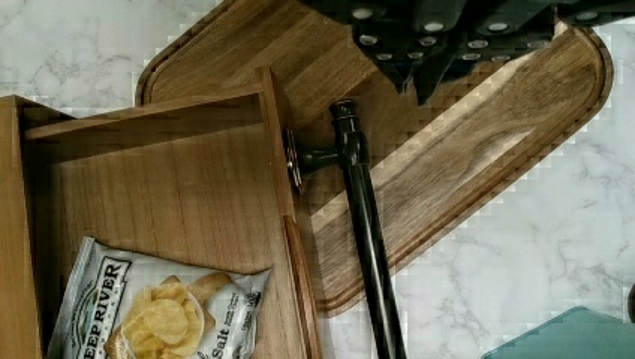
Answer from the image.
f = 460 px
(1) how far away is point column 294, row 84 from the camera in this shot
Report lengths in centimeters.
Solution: approx. 45.3 cm
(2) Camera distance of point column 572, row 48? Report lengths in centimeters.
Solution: approx. 43.6 cm
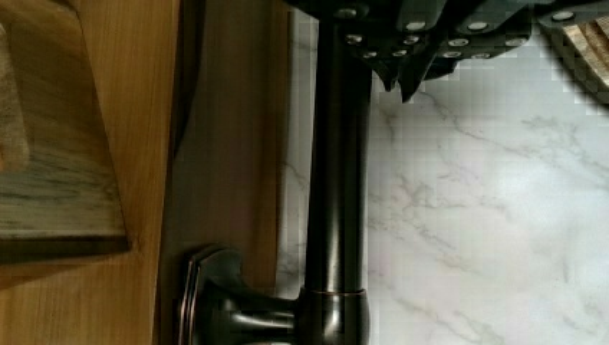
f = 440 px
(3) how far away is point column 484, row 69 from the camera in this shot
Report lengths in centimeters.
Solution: approx. 23.7 cm
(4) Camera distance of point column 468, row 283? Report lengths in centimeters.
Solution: approx. 22.9 cm
